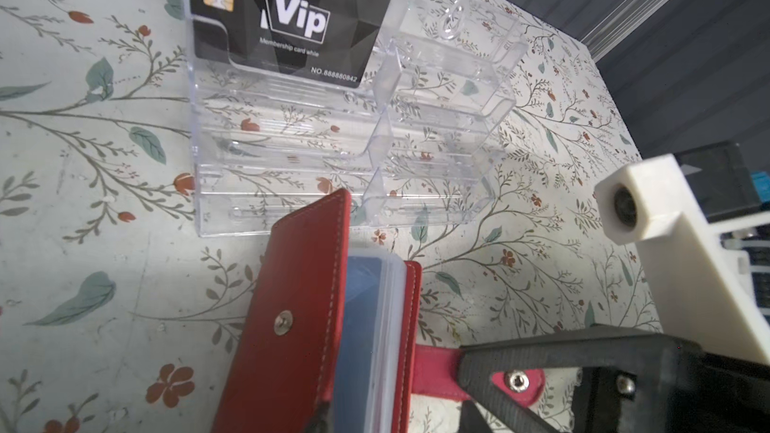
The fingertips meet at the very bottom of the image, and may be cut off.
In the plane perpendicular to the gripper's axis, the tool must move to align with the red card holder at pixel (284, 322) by 0.04 m left and 0.00 m up.
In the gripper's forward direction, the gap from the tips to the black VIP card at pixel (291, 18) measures 0.11 m.
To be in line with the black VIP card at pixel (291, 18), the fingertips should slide 0.05 m left.
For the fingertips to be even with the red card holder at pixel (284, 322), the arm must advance 0.04 m.
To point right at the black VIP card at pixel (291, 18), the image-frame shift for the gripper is up.
